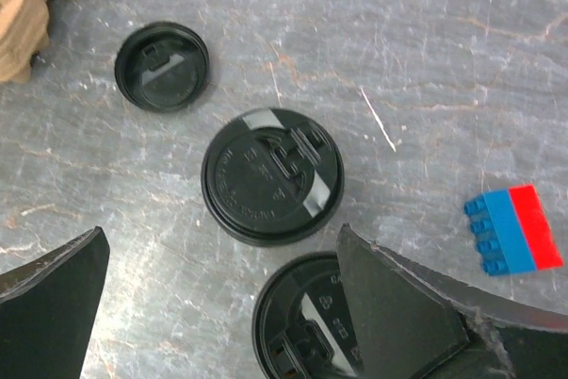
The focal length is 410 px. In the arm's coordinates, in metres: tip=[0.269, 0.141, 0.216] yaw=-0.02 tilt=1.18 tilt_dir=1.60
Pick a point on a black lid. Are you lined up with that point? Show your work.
Black lid: at (162, 57)
Where the gripper would land if it went straight down: (251, 279)
Offset right in the image ≈ -0.083 m
Offset up in the image ≈ 0.216 m
Image right, in the arm's axes = (cos(yaw), sin(yaw)) = (cos(-0.02), sin(-0.02)) = (1.000, -0.020)
Image up, in the arm's axes = (-sin(yaw), cos(yaw)) = (0.020, 1.000)
Move = offset right * image right + offset up * image up = -0.083 * (1.000, -0.020) + 0.216 * (0.020, 1.000) = (-0.079, 0.218) m
Target = tip + move = (0.269, 0.141) + (-0.079, 0.218) = (0.190, 0.359) m
Distance to move = sqrt((-0.079)^2 + 0.218^2) = 0.232 m
Lined up (within 0.02 m)? 0.232 >= 0.02, so no
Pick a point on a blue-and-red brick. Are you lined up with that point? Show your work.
Blue-and-red brick: at (509, 226)
Where the gripper would land if it went straight down: (251, 279)
Offset right in the image ≈ 0.198 m
Offset up in the image ≈ 0.035 m
Image right, in the arm's axes = (cos(yaw), sin(yaw)) = (cos(-0.02), sin(-0.02)) = (1.000, -0.020)
Image up, in the arm's axes = (-sin(yaw), cos(yaw)) = (0.020, 1.000)
Move = offset right * image right + offset up * image up = 0.198 * (1.000, -0.020) + 0.035 * (0.020, 1.000) = (0.199, 0.031) m
Target = tip + move = (0.269, 0.141) + (0.199, 0.031) = (0.468, 0.172) m
Distance to move = sqrt(0.199^2 + 0.031^2) = 0.201 m
Lined up (within 0.02 m)? 0.201 >= 0.02, so no
